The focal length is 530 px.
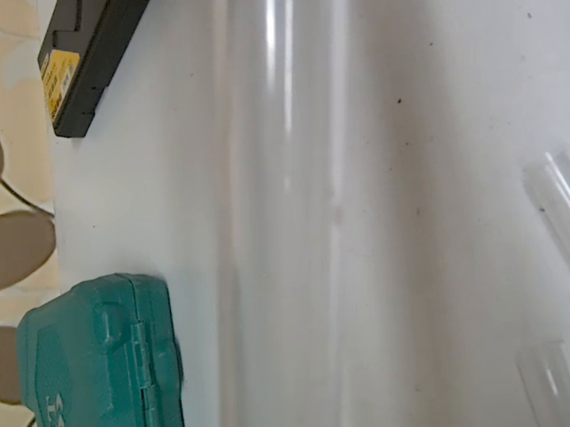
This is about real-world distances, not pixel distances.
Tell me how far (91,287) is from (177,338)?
0.063 metres

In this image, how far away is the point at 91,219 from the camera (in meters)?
0.458

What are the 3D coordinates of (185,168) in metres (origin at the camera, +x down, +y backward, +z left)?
(-0.027, -0.335, 0.063)

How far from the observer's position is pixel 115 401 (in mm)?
312

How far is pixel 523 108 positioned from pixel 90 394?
278 millimetres

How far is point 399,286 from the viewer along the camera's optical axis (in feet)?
0.700

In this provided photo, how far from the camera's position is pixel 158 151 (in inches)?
14.25

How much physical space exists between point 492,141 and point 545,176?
0.021 m

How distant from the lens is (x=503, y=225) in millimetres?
180

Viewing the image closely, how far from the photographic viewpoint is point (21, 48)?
57.1cm

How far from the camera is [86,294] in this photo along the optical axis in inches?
12.85

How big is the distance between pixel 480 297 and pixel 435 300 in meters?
0.019

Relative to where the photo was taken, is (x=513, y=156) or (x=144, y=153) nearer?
(x=513, y=156)

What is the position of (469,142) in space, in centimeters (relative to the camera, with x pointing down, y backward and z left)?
(-2.4, -18.8, -6.5)

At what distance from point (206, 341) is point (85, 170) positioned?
222mm

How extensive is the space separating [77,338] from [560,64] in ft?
0.980

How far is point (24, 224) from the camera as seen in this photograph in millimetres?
543

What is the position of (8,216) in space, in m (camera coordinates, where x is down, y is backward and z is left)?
(0.002, -0.535, 0.279)

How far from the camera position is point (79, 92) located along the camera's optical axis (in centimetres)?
41.8
